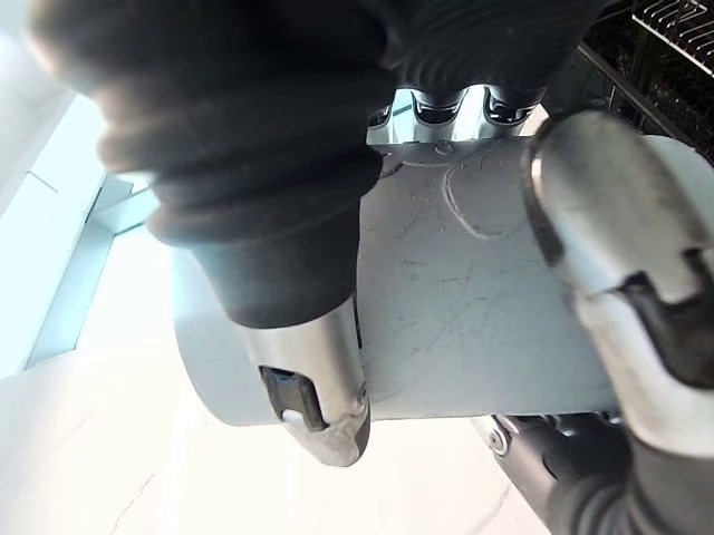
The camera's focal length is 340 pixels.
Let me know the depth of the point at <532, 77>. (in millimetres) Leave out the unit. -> 79
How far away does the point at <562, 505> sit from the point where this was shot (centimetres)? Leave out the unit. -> 9.4
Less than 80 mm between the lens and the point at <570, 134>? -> yes
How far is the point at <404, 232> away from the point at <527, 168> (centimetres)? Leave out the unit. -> 2.9
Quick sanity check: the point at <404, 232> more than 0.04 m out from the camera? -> yes
